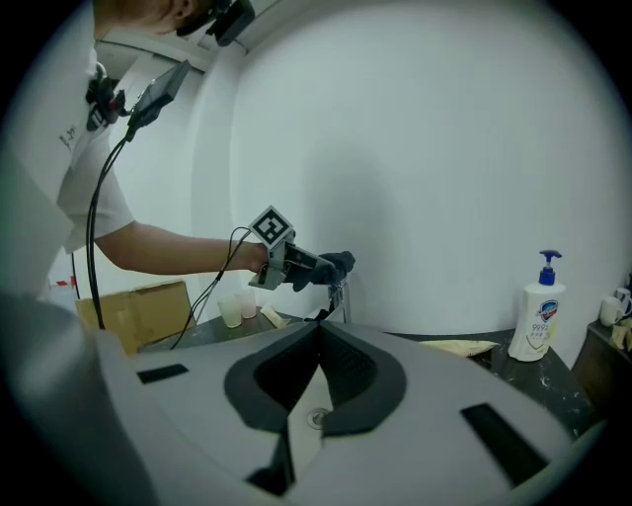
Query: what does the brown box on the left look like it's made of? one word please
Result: cardboard
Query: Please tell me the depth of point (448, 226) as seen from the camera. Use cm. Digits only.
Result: 27.9
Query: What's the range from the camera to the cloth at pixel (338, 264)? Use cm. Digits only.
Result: 32.3
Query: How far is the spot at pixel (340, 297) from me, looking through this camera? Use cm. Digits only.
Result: 33.6
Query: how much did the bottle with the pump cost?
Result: i can't tell the price from the photo.
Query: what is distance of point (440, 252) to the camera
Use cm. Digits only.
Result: 29.4
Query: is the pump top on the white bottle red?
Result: no, it's blue
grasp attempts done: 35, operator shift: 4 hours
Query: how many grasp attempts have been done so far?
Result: 35 grasp attempts have been done.
